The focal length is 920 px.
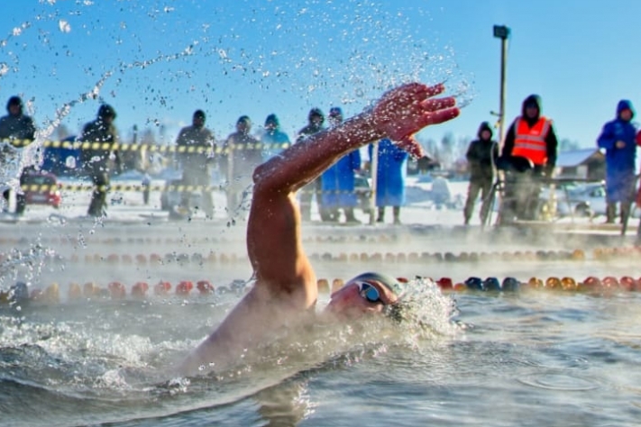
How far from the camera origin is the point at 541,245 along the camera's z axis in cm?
1122

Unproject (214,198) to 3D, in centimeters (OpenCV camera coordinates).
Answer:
(-214, -29, 1852)

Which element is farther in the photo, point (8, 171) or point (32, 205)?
point (32, 205)

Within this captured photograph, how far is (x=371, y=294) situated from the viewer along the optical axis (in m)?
3.92

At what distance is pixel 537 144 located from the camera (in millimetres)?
12764

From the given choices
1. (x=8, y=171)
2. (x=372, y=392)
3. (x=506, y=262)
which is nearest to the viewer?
(x=372, y=392)

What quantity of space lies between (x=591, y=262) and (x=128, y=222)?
26.7 ft

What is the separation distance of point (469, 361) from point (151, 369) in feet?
4.09

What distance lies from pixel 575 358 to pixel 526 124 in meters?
9.55

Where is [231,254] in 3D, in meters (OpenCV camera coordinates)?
(-0.93, 0.43, 9.59)

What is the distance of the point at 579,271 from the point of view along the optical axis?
8120mm

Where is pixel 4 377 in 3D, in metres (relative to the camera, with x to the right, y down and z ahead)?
(-1.15, 0.60, 3.32)

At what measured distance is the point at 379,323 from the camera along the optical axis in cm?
397

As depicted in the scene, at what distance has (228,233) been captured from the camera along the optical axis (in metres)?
12.7

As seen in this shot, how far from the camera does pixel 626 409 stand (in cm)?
278

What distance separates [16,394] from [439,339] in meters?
1.84

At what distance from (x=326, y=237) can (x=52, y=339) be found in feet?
25.6

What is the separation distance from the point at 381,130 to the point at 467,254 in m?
5.95

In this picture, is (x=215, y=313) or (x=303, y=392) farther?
(x=215, y=313)

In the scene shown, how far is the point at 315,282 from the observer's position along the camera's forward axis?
12.3ft

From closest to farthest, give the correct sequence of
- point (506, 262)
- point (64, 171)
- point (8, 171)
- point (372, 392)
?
point (372, 392) → point (8, 171) → point (506, 262) → point (64, 171)

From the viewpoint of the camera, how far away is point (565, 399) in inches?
115

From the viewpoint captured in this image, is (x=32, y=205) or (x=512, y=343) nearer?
(x=512, y=343)
